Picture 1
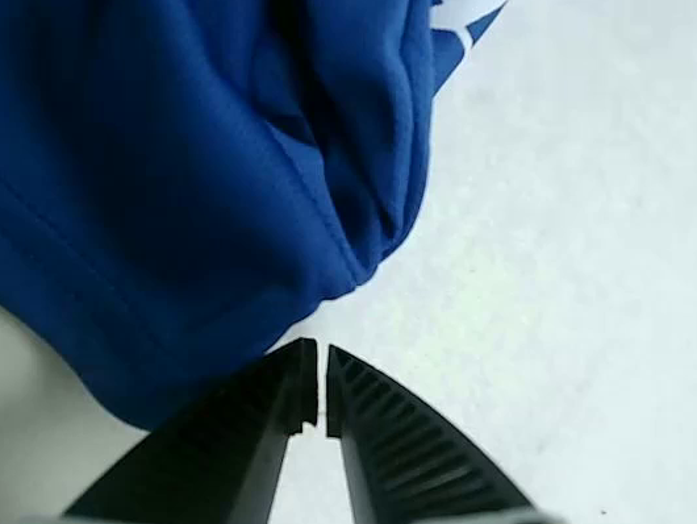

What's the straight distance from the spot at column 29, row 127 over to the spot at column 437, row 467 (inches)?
3.7
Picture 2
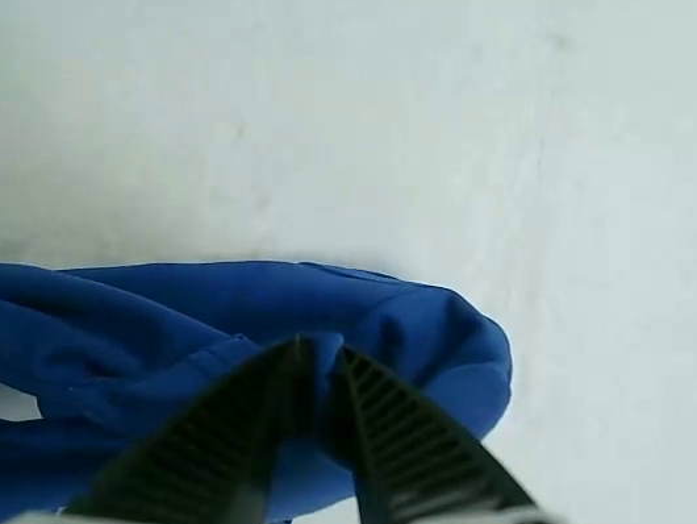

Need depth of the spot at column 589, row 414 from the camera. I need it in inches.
9.3
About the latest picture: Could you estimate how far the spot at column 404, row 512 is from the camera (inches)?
3.3
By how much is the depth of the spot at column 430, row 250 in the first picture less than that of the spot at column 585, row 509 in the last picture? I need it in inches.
3.3
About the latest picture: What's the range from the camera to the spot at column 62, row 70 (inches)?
9.0
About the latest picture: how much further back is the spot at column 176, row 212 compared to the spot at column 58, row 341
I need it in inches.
2.1
